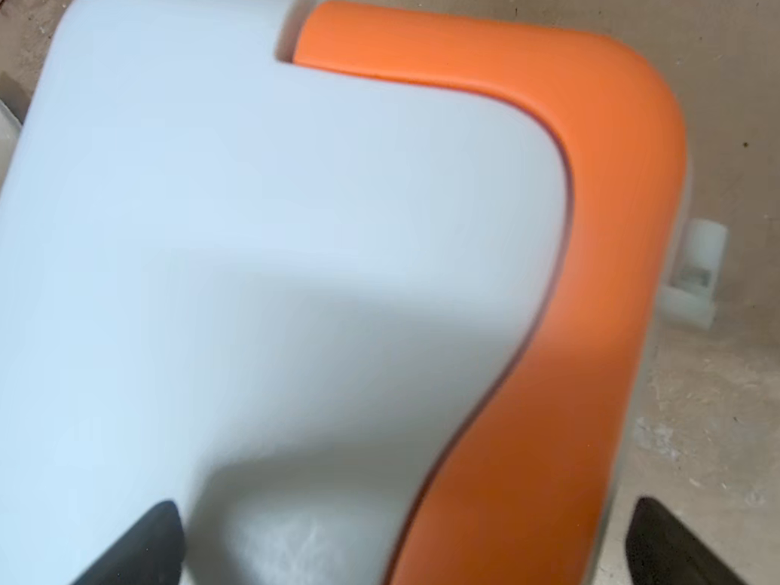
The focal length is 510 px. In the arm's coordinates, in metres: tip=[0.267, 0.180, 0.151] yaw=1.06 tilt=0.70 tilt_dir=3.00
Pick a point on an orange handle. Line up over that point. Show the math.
Orange handle: pixel (621, 258)
Spot straight below the gripper: (405, 530)
Offset right in the image ≈ 0.039 m
Offset up in the image ≈ 0.045 m
Image right, in the arm's axes = (cos(yaw), sin(yaw)) = (cos(1.06), sin(1.06)) = (0.489, 0.872)
Image up, in the arm's axes = (-sin(yaw), cos(yaw)) = (-0.872, 0.489)
Move = offset right × image right + offset up × image up = 0.039 × (0.489, 0.872) + 0.045 × (-0.872, 0.489) = (-0.020, 0.056) m
New position = tip + move = (0.267, 0.180) + (-0.020, 0.056) = (0.247, 0.236) m
Distance to move = √((-0.020)² + 0.056²) = 0.059 m
Already lined up (within 0.02 m)? 0.059 ≥ 0.02, so no
